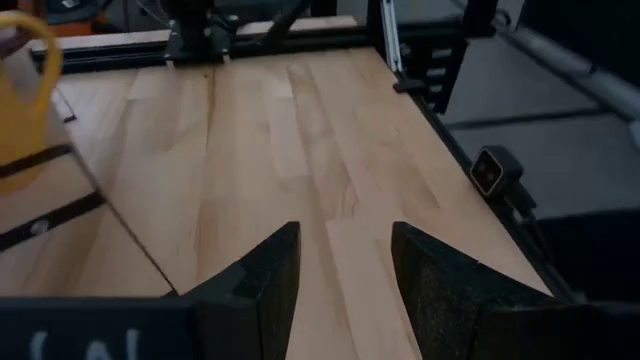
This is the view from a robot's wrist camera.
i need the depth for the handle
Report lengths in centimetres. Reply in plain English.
I'd estimate 18.8 centimeters.
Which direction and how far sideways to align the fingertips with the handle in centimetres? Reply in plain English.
18.6 centimeters left or so.
